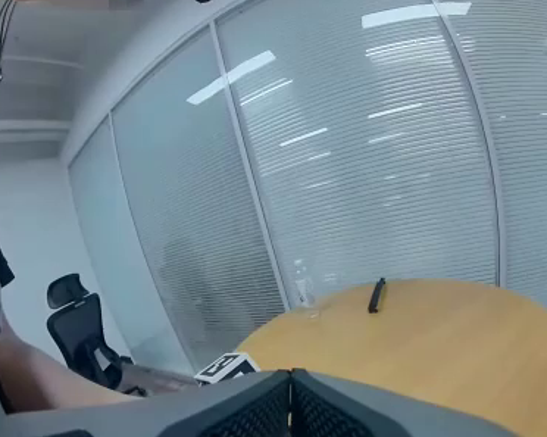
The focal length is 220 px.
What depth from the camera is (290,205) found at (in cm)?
109.8

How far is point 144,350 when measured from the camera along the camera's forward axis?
6.466ft

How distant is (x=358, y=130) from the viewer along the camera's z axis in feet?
3.063

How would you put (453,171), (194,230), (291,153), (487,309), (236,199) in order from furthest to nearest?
(194,230) → (236,199) → (291,153) → (453,171) → (487,309)

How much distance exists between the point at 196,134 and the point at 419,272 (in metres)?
1.410

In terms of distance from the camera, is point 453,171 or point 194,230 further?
point 194,230

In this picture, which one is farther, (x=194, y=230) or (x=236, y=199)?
(x=194, y=230)

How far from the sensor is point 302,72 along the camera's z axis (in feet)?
3.317

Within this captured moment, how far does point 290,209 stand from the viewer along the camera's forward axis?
1101 mm

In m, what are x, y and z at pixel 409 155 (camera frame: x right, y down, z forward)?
(0.564, -0.289, 0.851)

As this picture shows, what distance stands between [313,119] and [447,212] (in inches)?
28.43

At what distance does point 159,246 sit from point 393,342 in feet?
5.240

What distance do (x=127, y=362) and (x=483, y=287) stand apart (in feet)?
10.860

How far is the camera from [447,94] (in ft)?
2.468

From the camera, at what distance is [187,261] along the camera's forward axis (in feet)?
4.776

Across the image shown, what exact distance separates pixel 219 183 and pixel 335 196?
0.651m

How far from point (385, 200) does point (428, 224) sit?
214mm

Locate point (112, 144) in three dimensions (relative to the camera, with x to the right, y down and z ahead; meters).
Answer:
(-1.352, -0.665, 1.702)

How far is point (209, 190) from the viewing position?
4.286 feet

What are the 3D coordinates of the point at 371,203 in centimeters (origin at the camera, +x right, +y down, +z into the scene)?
(42.8, -7.5, 93.6)

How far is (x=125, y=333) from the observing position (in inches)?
82.17

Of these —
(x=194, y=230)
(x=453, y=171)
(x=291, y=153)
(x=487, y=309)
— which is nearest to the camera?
(x=487, y=309)

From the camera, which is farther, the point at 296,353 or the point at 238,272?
the point at 238,272
